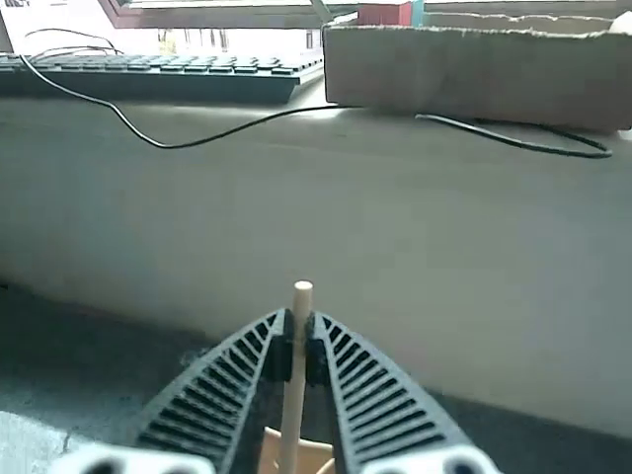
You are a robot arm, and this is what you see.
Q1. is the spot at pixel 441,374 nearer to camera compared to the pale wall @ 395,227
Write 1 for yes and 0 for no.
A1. 0

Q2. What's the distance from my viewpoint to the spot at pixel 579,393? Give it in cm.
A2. about 38 centimeters

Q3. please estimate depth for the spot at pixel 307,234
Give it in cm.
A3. about 38 centimeters

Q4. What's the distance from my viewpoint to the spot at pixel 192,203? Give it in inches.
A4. about 16 inches

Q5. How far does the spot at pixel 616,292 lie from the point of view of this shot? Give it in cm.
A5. about 32 centimeters

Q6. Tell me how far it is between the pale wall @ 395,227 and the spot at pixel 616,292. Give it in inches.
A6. about 6 inches

